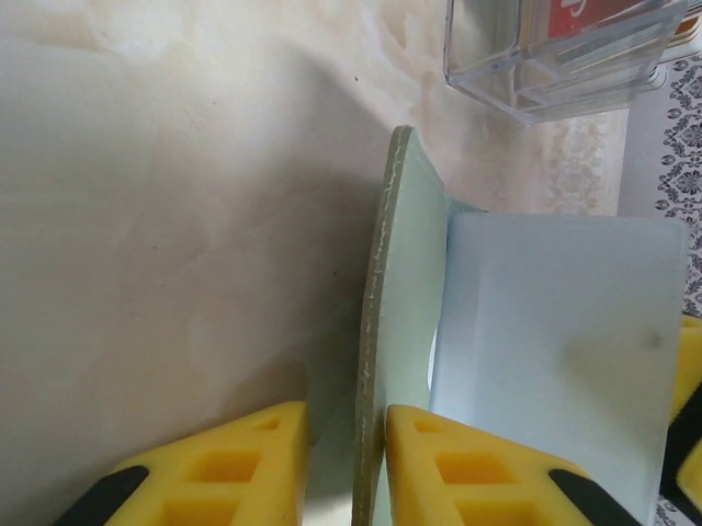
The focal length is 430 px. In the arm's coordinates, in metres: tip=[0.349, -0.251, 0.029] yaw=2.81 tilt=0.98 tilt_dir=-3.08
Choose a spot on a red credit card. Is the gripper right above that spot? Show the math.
Red credit card: at (572, 15)
Going straight down, the gripper lands at: (297, 405)
Gap right in the picture ≈ 0.061 m
Gap up in the picture ≈ 0.097 m
Picture right, in the arm's axes = (cos(yaw), sin(yaw)) = (cos(2.81), sin(2.81)) = (-0.946, 0.326)
Picture up, in the arm's axes = (-sin(yaw), cos(yaw)) = (-0.326, -0.946)
Move = gap right · picture right + gap up · picture up = 0.061 · (-0.946, 0.326) + 0.097 · (-0.326, -0.946) = (-0.089, -0.072) m
New position = tip + move = (0.349, -0.251) + (-0.089, -0.072) = (0.260, -0.323) m
Length of the move = √((-0.089)² + (-0.072)²) = 0.114 m
Lined up (within 0.02 m)? 0.114 ≥ 0.02, so no
